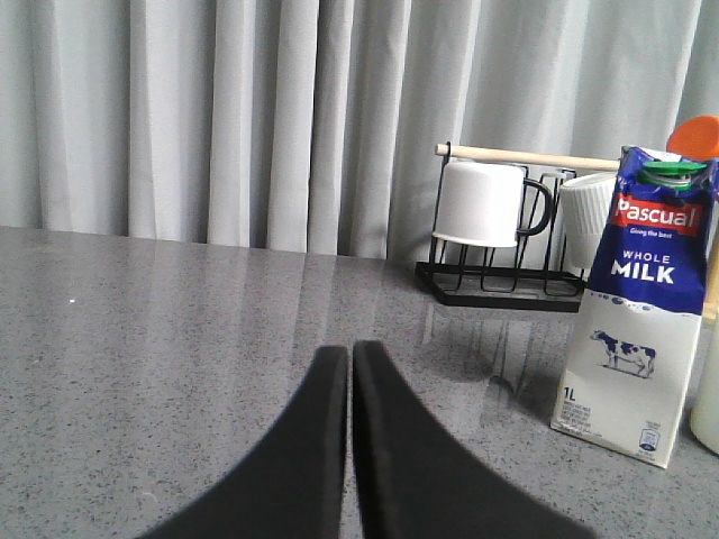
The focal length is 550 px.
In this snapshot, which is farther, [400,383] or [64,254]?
[64,254]

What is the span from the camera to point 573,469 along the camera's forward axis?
0.359 m

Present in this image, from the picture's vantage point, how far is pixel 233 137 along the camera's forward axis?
2.459 ft

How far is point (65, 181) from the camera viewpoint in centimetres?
74.1

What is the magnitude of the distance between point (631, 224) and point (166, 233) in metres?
0.615

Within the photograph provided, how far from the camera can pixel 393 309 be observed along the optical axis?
61.4 centimetres

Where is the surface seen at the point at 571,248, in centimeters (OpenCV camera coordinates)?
(26.1, 0.5, 68.3)

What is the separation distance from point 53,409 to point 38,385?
3.6 cm

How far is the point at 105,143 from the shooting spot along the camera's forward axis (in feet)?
2.498

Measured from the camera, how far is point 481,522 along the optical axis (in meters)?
0.061

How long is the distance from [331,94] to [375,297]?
291mm

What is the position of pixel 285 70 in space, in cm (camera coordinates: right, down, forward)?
(-9.9, -23.2, 73.4)

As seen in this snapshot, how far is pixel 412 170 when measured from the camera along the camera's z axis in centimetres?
80.8

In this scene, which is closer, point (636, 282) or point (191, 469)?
point (191, 469)

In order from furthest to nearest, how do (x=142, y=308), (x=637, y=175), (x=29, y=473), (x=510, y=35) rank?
(x=510, y=35), (x=142, y=308), (x=637, y=175), (x=29, y=473)

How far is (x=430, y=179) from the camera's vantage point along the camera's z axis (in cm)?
80.3

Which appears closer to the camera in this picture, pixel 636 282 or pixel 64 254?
pixel 636 282

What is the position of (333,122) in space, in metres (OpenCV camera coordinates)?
(-0.037, -0.168, 0.759)

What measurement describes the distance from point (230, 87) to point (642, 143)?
58.4 centimetres

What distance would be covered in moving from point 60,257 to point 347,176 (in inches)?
15.24

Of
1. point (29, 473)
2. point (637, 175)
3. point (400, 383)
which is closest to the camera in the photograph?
point (400, 383)

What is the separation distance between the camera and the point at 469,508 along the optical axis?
0.207 feet

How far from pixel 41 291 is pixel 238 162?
0.996ft
